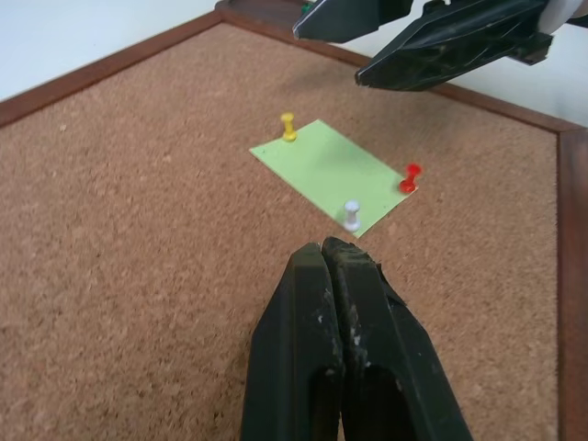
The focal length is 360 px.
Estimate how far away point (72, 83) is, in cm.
20.7
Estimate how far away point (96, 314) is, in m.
0.119
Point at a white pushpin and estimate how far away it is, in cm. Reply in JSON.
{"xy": [352, 224], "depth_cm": 15.5}
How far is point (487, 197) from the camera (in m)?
0.179
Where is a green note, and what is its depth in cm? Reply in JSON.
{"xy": [327, 167], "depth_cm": 18.1}
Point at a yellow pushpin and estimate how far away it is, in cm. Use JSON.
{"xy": [290, 135], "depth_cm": 19.1}
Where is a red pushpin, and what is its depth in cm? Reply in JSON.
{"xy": [407, 186], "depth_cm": 17.0}
